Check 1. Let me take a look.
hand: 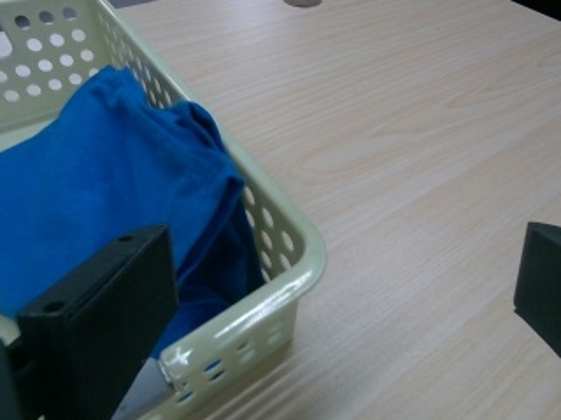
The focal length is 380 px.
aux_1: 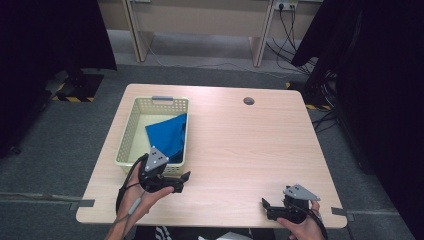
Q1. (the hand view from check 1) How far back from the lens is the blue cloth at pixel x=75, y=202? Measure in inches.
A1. 8.2 inches.

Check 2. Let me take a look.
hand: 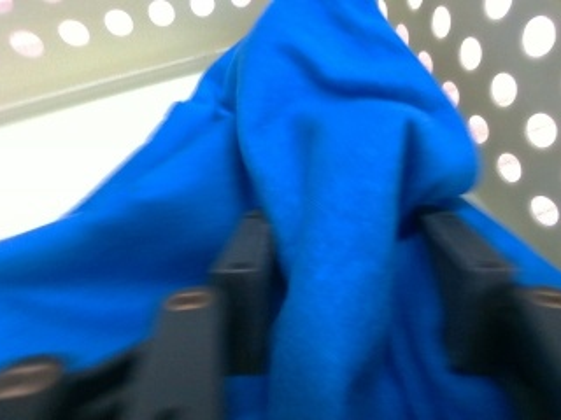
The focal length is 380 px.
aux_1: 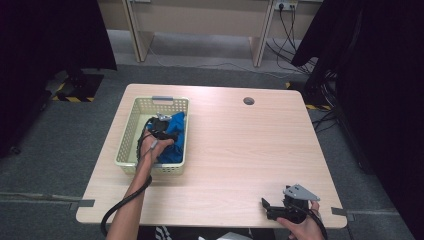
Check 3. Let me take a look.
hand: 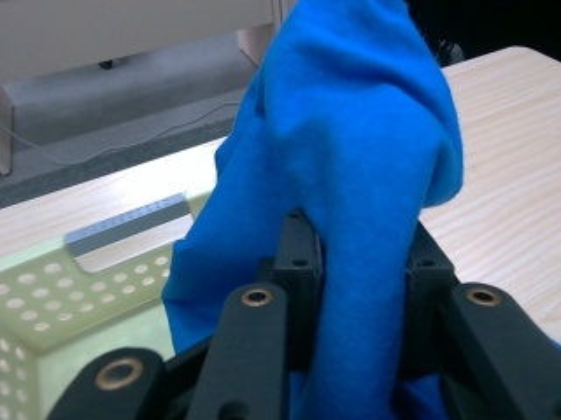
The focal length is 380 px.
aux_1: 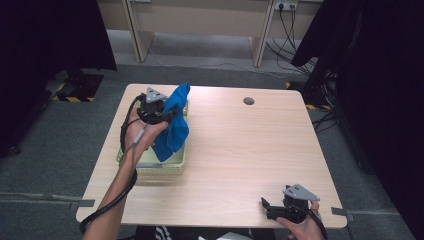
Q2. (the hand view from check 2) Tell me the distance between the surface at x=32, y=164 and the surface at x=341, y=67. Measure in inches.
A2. 4.3 inches.

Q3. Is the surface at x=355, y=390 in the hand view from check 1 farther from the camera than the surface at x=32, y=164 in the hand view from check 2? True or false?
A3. True.

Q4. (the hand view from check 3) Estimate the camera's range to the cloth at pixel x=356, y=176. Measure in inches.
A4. 3.1 inches.

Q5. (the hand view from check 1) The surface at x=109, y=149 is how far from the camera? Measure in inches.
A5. 8.7 inches.

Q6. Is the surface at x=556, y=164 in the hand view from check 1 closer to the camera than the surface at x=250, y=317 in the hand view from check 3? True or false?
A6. False.

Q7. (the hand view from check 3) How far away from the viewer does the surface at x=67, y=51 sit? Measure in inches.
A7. 54.9 inches.

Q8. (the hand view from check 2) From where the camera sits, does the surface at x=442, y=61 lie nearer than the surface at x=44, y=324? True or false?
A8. False.

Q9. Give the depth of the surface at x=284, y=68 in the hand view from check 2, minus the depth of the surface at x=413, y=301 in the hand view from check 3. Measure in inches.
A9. 0.8 inches.

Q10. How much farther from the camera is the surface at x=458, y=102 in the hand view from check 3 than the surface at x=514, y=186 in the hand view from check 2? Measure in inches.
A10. 14.5 inches.

